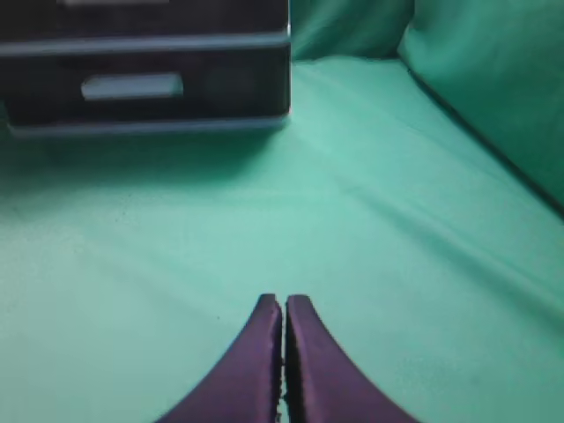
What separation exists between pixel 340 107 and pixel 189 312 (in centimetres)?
33.7

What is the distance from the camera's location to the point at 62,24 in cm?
41.9

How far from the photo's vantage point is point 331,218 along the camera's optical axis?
36.9cm

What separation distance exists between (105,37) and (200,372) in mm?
332

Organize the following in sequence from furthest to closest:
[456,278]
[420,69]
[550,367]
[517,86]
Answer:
[420,69] > [517,86] > [456,278] > [550,367]

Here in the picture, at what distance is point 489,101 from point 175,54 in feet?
1.081

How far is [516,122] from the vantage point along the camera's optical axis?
424 mm

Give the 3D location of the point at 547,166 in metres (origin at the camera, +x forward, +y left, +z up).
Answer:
(0.387, -0.234, 0.026)

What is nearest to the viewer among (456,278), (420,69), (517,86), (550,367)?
(550,367)

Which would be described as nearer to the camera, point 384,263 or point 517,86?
point 384,263

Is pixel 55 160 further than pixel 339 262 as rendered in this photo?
Yes

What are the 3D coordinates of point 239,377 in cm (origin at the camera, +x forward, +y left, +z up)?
(7.6, 0.8, -3.2)

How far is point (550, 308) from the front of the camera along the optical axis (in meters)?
0.289

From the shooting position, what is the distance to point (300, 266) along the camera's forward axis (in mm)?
326

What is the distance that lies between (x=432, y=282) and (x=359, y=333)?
7.1 centimetres

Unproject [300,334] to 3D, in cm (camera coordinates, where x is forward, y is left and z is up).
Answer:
(9.2, -0.4, -2.9)

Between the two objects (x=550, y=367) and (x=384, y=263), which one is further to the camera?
(x=384, y=263)

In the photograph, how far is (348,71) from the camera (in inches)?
24.81

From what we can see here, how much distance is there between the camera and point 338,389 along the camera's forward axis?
73mm

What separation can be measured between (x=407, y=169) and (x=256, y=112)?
178mm

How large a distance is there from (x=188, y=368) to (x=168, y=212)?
0.506ft

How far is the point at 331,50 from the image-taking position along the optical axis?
69.9 centimetres

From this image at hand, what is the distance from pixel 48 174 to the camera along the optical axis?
430 mm
